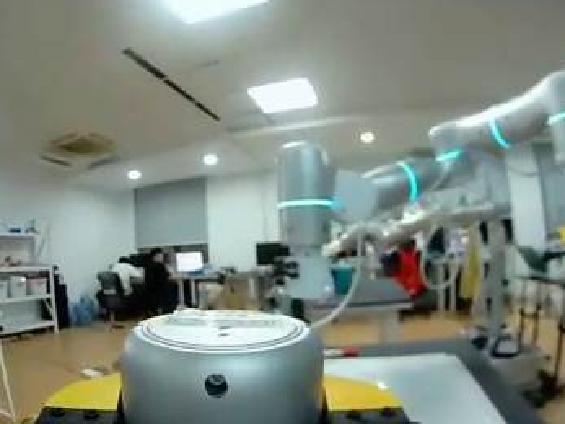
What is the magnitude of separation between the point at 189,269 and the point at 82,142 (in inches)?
100.78

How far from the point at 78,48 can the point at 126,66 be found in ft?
1.570

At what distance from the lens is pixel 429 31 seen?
7.886 ft

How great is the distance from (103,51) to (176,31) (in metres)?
0.612

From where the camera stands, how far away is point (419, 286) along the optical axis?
416.3cm

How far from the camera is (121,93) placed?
9.554ft

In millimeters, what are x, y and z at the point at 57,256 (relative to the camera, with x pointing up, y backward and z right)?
(-662, -4399, -3377)

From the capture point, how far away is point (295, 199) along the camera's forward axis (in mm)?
621

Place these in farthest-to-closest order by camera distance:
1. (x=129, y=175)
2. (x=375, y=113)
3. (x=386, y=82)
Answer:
(x=129, y=175) → (x=375, y=113) → (x=386, y=82)

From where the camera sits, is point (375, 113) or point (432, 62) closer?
point (432, 62)

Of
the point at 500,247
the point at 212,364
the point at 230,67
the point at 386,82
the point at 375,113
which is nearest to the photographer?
the point at 212,364

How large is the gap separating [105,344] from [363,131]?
4229mm

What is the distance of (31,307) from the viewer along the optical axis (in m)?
3.793

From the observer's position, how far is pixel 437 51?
267.7 cm

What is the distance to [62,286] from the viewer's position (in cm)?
432.6

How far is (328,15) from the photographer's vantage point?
224.2 cm

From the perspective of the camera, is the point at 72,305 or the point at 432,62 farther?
the point at 72,305

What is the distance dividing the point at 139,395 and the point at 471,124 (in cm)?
88.9

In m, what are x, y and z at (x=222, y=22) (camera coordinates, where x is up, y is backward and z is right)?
(1.379, -2.202, -0.387)

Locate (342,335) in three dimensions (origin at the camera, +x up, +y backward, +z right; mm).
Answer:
(-1242, -3349, 644)

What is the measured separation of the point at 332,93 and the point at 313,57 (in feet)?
2.425

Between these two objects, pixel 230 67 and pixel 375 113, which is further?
pixel 375 113

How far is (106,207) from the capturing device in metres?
5.368
